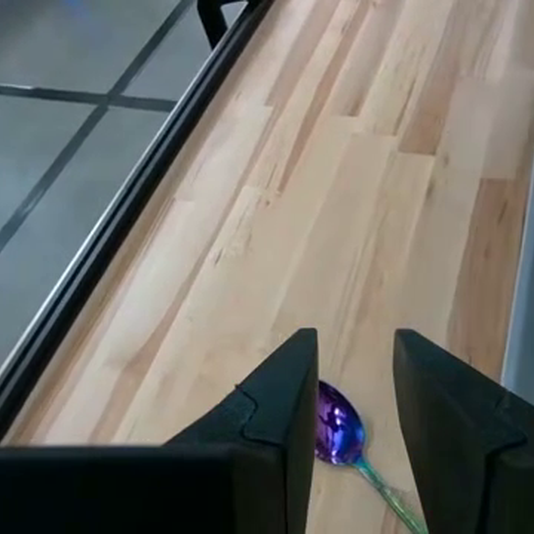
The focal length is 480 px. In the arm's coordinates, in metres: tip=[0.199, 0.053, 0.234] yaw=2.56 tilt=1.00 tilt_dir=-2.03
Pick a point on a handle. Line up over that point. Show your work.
Handle: at (395, 503)
Spot straight below the gripper: (405, 524)
Error right in the image ~ -0.005 m
Error up in the image ~ 0.012 m
Image right, in the arm's axes = (cos(yaw), sin(yaw)) = (cos(2.56), sin(2.56)) = (-0.836, 0.549)
Image up, in the arm's axes = (-sin(yaw), cos(yaw)) = (-0.549, -0.836)
Move = error right * image right + error up * image up = -0.005 * (-0.836, 0.549) + 0.012 * (-0.549, -0.836) = (-0.002, -0.013) m
New position = tip + move = (0.199, 0.053) + (-0.002, -0.013) = (0.197, 0.040) m
Distance to move = sqrt((-0.002)**2 + (-0.013)**2) = 0.013 m
Already lined up (within 0.02 m)? 0.013 < 0.02, so yes
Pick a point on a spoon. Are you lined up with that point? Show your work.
Spoon: at (341, 435)
Spot straight below the gripper: (405, 524)
Error right in the image ~ -0.037 m
Error up in the image ~ 0.052 m
Image right, in the arm's axes = (cos(yaw), sin(yaw)) = (cos(2.56), sin(2.56)) = (-0.836, 0.549)
Image up, in the arm's axes = (-sin(yaw), cos(yaw)) = (-0.549, -0.836)
Move = error right * image right + error up * image up = -0.037 * (-0.836, 0.549) + 0.052 * (-0.549, -0.836) = (0.002, -0.064) m
New position = tip + move = (0.199, 0.053) + (0.002, -0.064) = (0.201, -0.011) m
Distance to move = sqrt(0.002**2 + (-0.064)**2) = 0.064 m
Lined up (within 0.02 m)? 0.064 >= 0.02, so no
